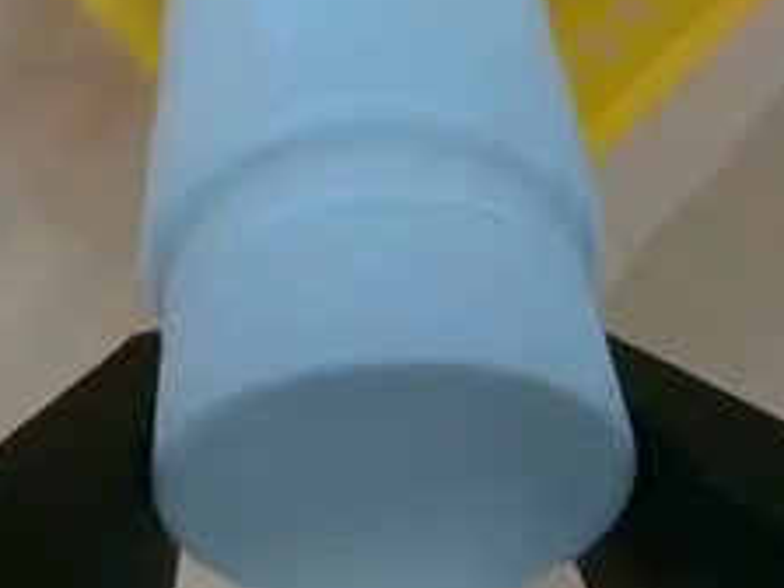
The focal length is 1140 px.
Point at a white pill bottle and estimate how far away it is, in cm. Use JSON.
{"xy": [362, 190], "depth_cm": 8.4}
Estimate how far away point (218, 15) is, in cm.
10.4
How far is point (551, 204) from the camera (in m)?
0.09
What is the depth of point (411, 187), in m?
0.08
